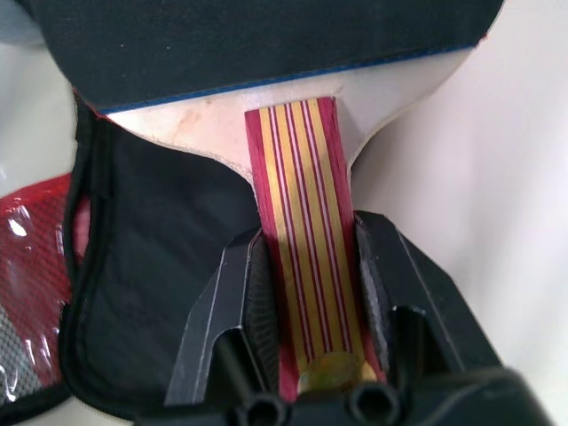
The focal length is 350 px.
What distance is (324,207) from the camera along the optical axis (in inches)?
3.46

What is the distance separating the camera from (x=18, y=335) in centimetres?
18.5

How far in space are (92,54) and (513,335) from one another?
0.192 metres

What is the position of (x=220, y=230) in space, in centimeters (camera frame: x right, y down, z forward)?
(-2.8, 0.9, 16.9)

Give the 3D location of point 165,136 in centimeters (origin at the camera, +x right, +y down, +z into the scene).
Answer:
(-3.5, -2.4, 10.8)

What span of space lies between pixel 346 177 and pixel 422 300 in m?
0.040

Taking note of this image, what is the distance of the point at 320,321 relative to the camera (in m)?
0.085

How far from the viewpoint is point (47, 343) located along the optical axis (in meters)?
0.181

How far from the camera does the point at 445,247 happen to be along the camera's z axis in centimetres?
16.2

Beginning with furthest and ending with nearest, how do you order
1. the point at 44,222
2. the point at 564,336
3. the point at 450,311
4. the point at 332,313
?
the point at 44,222
the point at 564,336
the point at 332,313
the point at 450,311

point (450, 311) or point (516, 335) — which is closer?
point (450, 311)

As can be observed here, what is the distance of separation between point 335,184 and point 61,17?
0.325 feet

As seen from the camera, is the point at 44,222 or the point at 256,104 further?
the point at 44,222

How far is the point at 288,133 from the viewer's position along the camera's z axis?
0.308 feet

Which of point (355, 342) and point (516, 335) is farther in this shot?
point (516, 335)

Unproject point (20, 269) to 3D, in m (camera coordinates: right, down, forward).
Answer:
(-0.145, 0.032, 0.195)

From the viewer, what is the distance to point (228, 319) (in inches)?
2.48

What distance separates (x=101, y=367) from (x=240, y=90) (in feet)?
0.500

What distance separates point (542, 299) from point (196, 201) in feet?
0.538

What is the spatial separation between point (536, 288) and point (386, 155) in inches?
3.50

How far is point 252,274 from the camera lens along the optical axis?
0.245ft

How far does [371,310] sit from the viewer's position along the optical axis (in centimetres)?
7.7

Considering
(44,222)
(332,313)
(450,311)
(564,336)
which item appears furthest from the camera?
(44,222)
